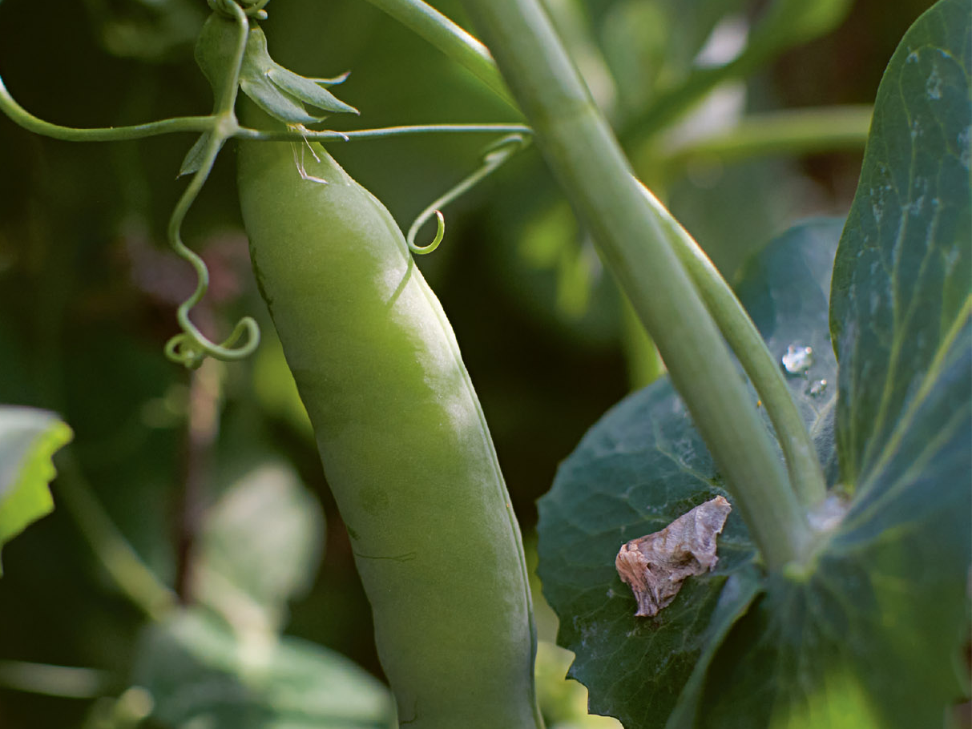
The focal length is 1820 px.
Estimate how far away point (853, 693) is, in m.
0.184
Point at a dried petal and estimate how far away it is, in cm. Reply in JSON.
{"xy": [672, 556], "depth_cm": 20.4}
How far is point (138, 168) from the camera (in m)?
0.306
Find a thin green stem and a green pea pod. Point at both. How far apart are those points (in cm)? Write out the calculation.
Thin green stem: pixel (750, 361), depth: about 19.2 cm
Green pea pod: pixel (409, 501), depth: about 19.7 cm
Offset across the image: about 3.9 cm
Depth offset = 19.7 - 19.2 = 0.5 cm
Distance = sqrt(offset across the image^2 + depth offset^2) = sqrt(3.9^2 + 0.5^2) = 3.9 cm
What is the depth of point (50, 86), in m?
0.300
